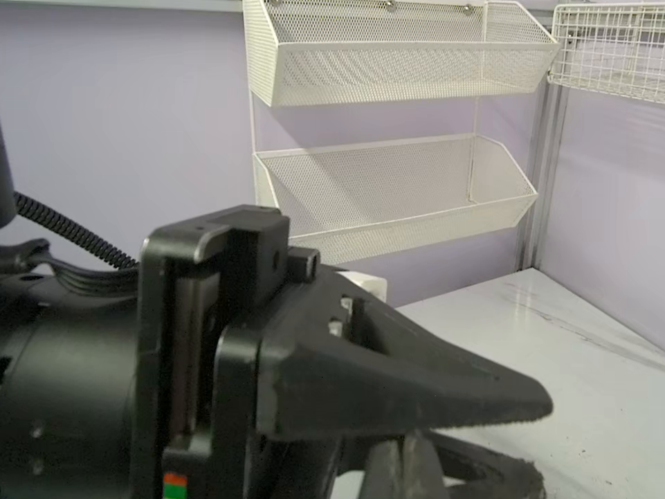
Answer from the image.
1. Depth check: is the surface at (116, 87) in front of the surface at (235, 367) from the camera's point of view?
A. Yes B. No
B.
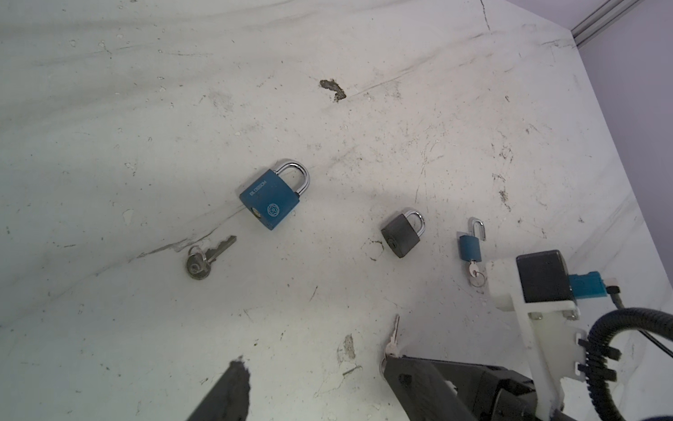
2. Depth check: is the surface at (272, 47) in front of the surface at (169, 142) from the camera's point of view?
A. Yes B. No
B.
